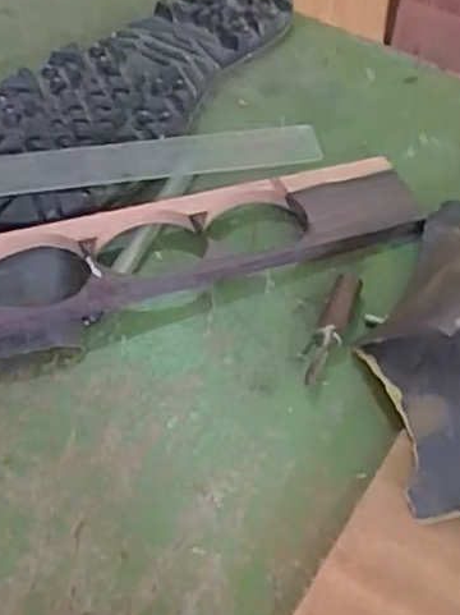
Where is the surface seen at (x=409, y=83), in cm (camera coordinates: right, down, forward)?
(11.5, -14.2, 45.2)

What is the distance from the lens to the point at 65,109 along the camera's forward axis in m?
0.404

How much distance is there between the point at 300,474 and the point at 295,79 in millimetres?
276

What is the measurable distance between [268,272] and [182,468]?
10.7 centimetres

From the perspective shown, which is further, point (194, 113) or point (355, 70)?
point (355, 70)

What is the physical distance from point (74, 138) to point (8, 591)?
22.8 cm

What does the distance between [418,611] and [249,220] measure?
0.210m

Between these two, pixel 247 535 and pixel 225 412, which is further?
pixel 225 412

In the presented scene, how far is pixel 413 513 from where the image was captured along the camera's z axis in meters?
0.247

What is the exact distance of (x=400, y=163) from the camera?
1.300ft

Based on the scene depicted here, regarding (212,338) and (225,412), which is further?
(212,338)

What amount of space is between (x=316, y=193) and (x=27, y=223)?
0.139m

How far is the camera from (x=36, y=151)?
14.81 inches

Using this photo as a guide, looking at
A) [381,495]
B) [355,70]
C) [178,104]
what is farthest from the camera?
[355,70]

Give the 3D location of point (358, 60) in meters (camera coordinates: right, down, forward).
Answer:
(0.085, -0.161, 0.469)

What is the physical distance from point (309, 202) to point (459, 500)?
173mm

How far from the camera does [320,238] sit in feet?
1.133

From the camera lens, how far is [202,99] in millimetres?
426

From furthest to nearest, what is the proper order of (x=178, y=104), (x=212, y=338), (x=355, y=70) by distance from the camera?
(x=355, y=70) → (x=178, y=104) → (x=212, y=338)

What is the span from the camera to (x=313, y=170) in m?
0.375

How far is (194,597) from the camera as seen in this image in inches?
9.72

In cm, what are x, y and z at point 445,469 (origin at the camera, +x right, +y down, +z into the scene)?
(7.8, 5.9, 25.3)

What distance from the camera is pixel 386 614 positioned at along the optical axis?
0.743 ft
